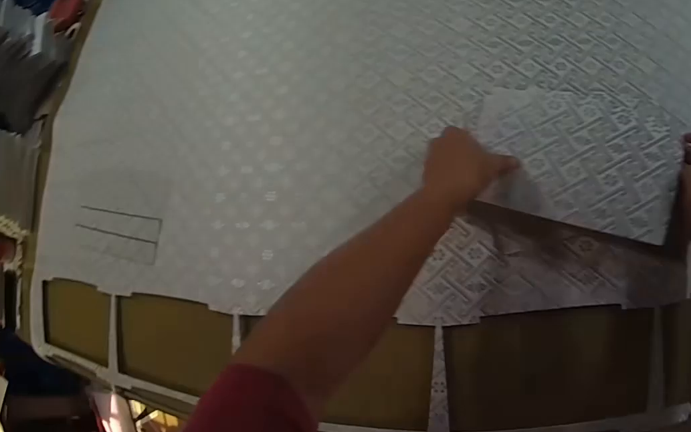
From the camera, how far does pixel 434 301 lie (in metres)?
0.486

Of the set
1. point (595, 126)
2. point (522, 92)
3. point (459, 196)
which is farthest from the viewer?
point (522, 92)

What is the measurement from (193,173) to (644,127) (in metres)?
0.661

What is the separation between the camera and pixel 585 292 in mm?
427

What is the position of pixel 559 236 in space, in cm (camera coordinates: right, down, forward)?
(25.6, 3.2, 45.0)

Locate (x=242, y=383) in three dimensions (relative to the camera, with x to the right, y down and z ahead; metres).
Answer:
(-0.069, 0.111, 0.249)

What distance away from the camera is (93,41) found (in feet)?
2.793

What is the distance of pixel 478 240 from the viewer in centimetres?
48.2

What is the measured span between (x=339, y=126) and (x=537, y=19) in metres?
0.339

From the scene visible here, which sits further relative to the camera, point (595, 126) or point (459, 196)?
point (595, 126)

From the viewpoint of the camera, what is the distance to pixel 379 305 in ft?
1.097

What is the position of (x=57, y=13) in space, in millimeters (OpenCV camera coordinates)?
(-935, -559, 935)

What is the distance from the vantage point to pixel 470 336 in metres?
0.468

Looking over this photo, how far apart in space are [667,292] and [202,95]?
77.4 centimetres

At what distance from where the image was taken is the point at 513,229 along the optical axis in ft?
1.544

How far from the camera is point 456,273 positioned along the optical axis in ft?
1.590

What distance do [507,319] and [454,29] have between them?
413mm

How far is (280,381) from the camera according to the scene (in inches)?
10.18

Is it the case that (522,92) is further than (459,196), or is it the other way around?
(522,92)

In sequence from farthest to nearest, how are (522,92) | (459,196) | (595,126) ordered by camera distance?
(522,92) → (595,126) → (459,196)

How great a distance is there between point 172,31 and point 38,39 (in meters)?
0.484

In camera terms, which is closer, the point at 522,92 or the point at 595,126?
the point at 595,126

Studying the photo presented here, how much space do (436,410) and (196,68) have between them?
26.79 inches
